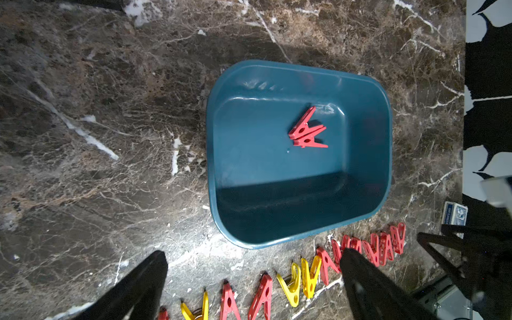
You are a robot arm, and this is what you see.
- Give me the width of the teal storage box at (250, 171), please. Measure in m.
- about 0.166 m
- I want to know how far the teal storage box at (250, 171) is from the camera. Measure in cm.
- about 23.1 cm
